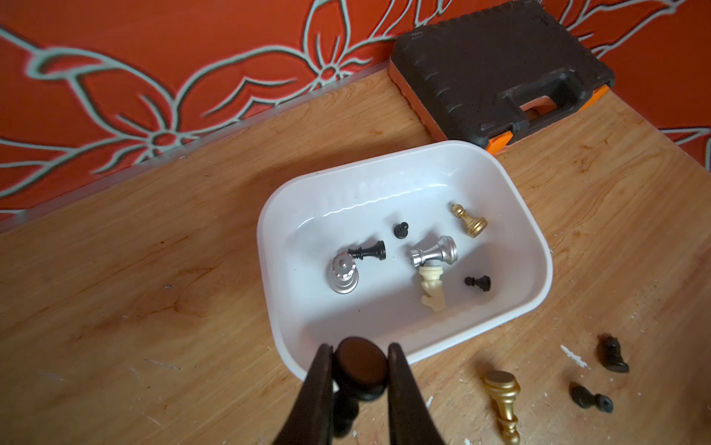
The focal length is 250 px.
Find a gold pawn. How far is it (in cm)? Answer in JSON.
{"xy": [469, 221], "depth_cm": 28.2}
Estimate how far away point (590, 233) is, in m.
0.31
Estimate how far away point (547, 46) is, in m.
0.35
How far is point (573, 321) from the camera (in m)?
0.27
